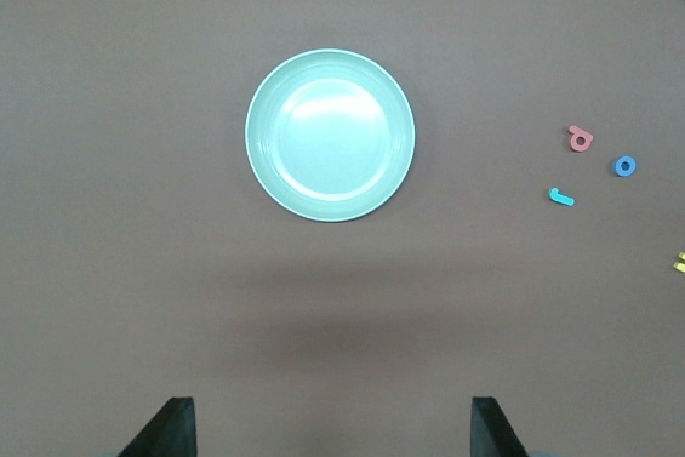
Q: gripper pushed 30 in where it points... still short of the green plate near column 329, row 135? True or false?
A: False.
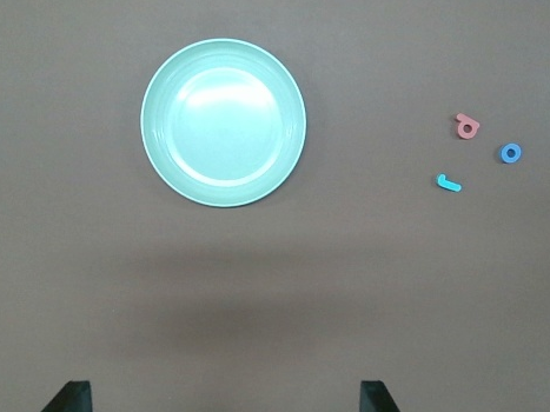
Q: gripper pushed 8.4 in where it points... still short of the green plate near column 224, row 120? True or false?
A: True.
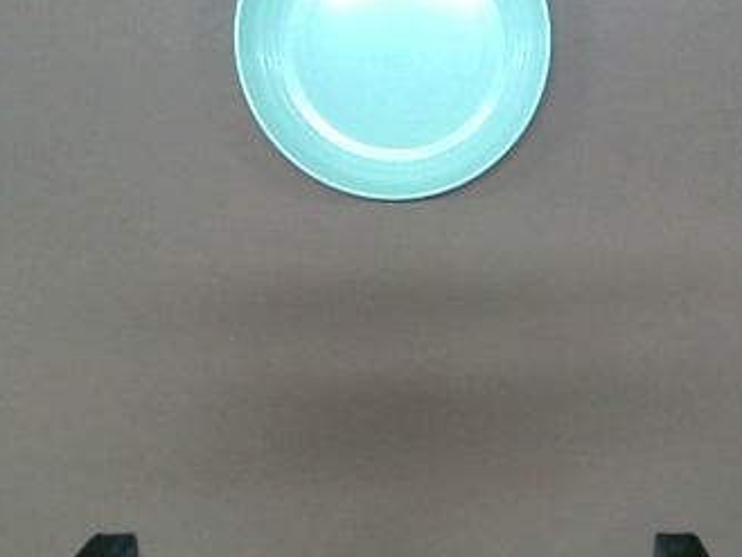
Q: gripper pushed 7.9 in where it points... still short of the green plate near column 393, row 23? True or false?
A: True.
